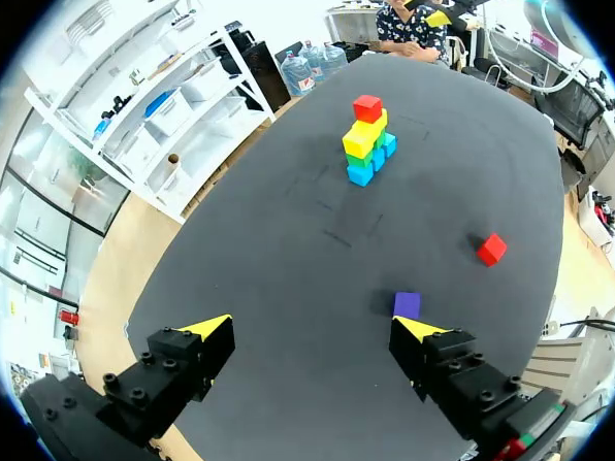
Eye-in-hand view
Would the point at 367,185 be more than 9.4 inches from the camera in this shot?
Yes
From this vantage point, how far off is the purple cube located at 407,304, in inches?
8.6 inches
Out of the point at 334,217 and the point at 297,165, which is closer in?
The point at 334,217
Please report the distance between the lens and the point at 294,189. (in inches)
14.9 inches
Measure how far the point at 407,170 and the point at 314,267 are from each other. (in inches)
8.7 inches
What depth does the camera see the point at 407,170 at, in inches?
12.9 inches
I want to know how far the point at 314,267 is from the camera. (in inches)
12.0 inches
